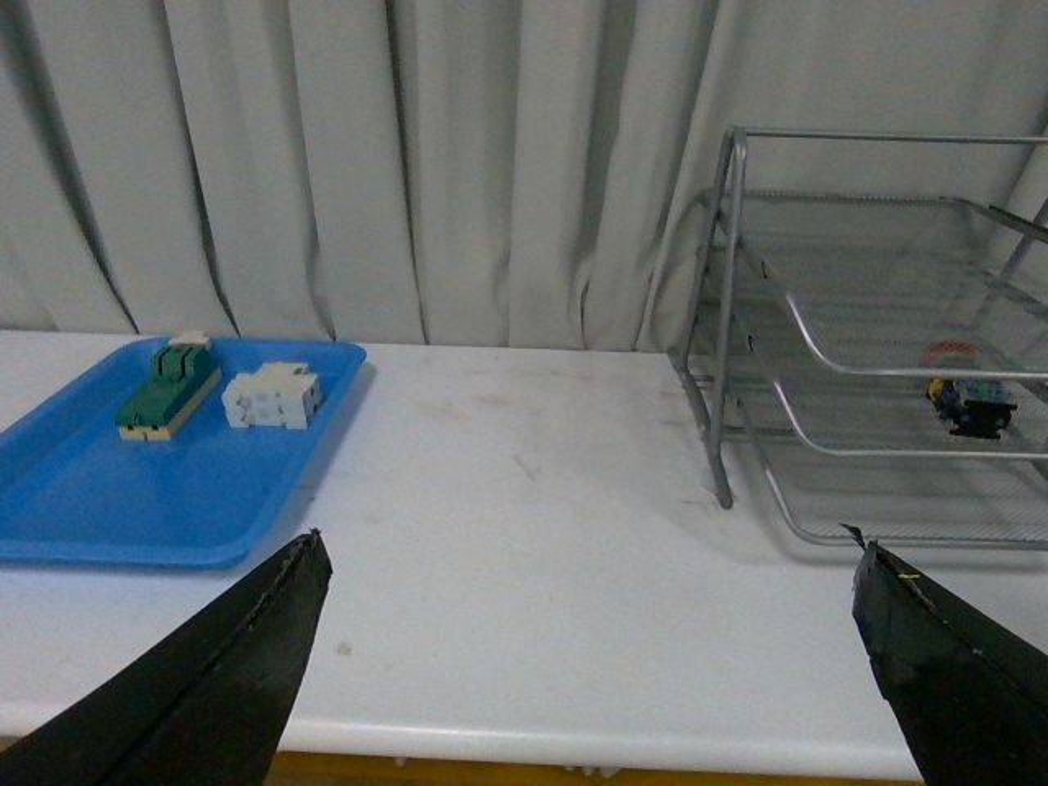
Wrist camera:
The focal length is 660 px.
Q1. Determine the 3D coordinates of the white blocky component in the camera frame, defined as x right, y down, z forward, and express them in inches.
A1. (-8.7, -0.1, 22.7)

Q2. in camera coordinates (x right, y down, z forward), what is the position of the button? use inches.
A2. (15.5, 0.1, 22.4)

